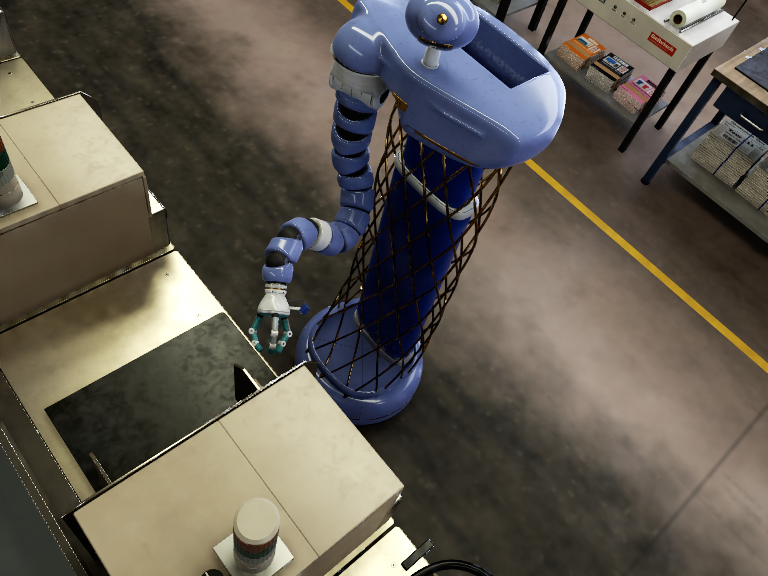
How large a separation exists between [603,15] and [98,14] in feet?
10.317

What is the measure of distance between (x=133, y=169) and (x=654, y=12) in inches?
125.64

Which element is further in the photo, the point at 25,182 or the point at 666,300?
the point at 666,300

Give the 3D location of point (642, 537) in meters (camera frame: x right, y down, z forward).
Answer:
(1.119, 1.080, 2.830)

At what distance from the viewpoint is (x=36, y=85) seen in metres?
2.520

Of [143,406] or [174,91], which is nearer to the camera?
[143,406]

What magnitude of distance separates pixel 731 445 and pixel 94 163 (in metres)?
3.047

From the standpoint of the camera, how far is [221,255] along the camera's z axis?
10.751 feet

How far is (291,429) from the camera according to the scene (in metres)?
1.515

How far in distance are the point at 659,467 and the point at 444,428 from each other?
3.376 ft

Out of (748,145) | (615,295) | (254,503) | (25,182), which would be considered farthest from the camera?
(748,145)

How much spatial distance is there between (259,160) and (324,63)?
3.312ft

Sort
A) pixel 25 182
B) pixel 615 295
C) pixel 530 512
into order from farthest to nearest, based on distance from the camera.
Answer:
pixel 615 295
pixel 530 512
pixel 25 182

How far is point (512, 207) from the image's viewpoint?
12.595ft

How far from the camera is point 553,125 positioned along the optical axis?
1593 mm

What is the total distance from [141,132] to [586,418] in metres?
2.808

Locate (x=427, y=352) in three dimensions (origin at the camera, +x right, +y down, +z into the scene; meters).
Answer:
(0.211, 0.312, 3.169)

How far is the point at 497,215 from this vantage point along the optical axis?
378.0 centimetres

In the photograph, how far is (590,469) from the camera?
2.970m

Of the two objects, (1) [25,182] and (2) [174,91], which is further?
(2) [174,91]

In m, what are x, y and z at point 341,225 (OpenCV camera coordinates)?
(-0.132, -0.194, 2.034)

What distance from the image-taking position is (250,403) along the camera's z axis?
1.533 meters

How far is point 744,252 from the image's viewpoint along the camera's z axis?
397.5 cm
